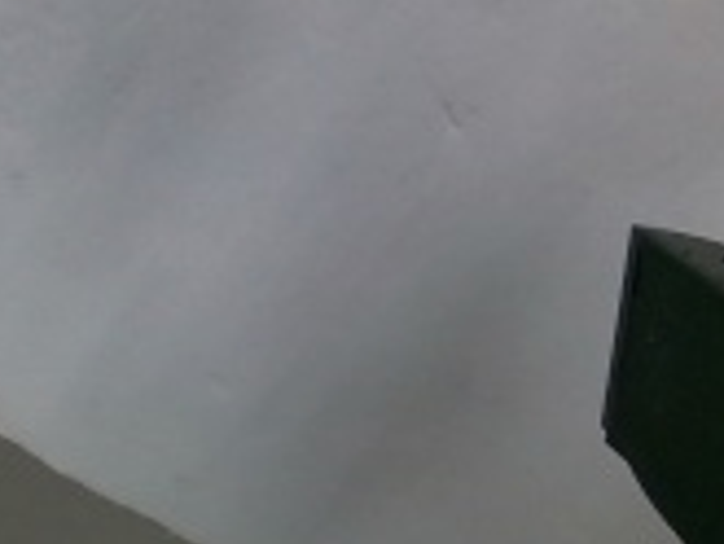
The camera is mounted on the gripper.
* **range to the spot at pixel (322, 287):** 15.8cm
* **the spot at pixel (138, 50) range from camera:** 14.9cm
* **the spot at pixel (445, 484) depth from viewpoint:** 16.7cm
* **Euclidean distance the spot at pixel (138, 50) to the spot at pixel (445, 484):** 8.9cm
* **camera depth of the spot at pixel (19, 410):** 17.1cm
